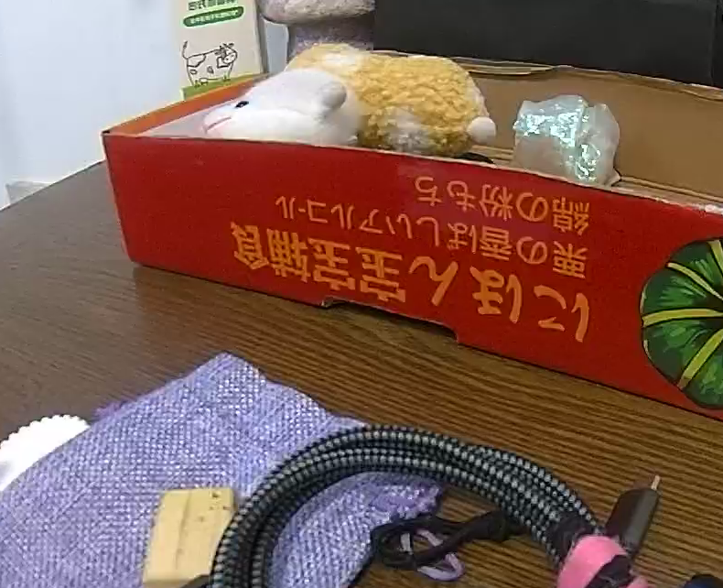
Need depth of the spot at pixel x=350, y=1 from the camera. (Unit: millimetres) Depth: 504 mm.
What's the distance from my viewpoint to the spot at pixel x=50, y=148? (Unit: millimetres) I'd say 1067 mm.
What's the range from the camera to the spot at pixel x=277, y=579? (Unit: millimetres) Maybe 149 mm.
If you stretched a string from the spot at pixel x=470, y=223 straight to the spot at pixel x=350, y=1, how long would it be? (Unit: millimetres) Somewhere around 361 mm.
